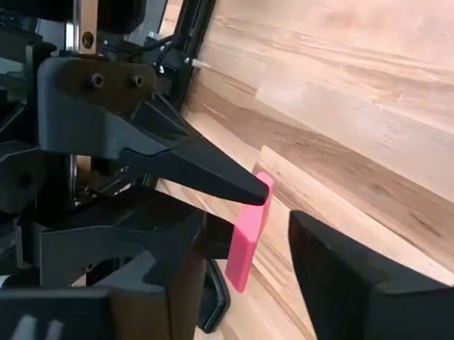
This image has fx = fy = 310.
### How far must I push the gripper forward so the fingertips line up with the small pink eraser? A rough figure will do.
0.01m

